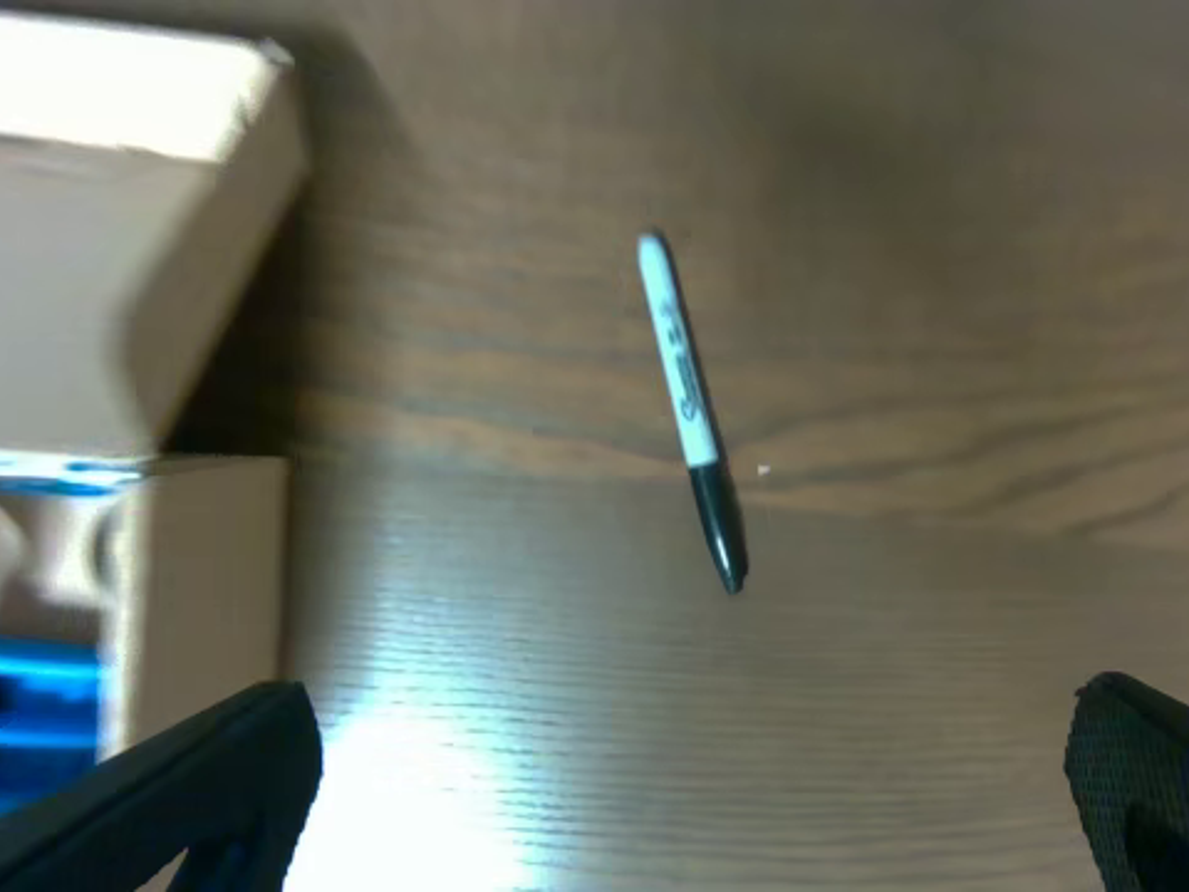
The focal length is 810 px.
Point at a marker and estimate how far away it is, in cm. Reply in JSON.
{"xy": [699, 444], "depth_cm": 30.8}
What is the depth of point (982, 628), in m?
0.328
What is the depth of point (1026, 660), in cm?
33.0
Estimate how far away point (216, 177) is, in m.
0.216
